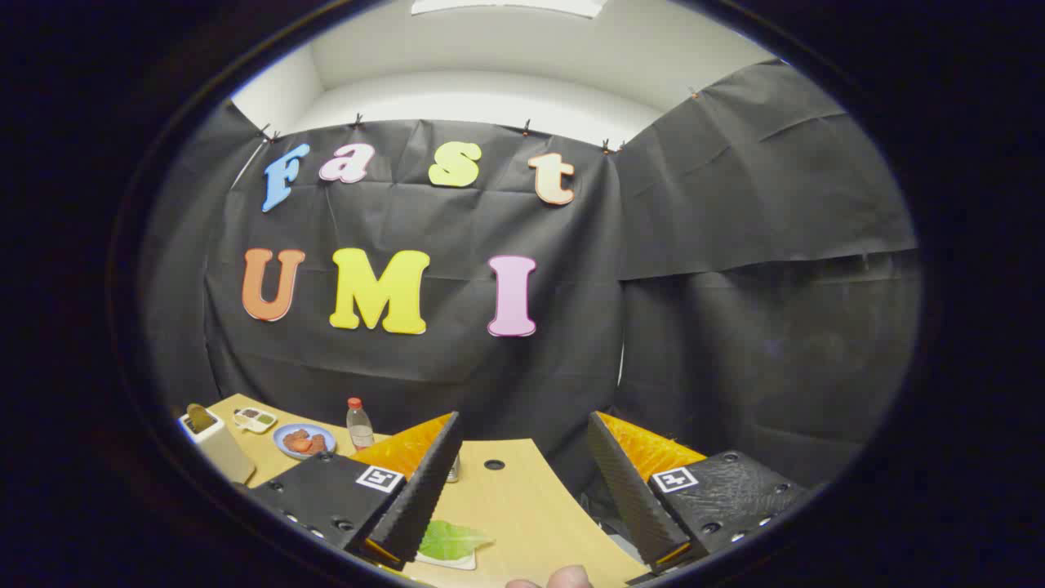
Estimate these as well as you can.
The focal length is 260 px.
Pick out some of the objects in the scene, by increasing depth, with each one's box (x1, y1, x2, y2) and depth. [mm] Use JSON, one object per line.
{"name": "plastic bottle", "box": [346, 397, 375, 451], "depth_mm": 439}
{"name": "pink letter", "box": [319, 143, 375, 183], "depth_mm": 747}
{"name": "yellow letter", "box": [330, 248, 430, 334], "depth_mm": 814}
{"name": "yellow letter", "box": [429, 141, 482, 187], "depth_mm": 893}
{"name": "pink letter", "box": [488, 256, 536, 336], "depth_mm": 900}
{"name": "orange letter", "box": [528, 153, 574, 205], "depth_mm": 978}

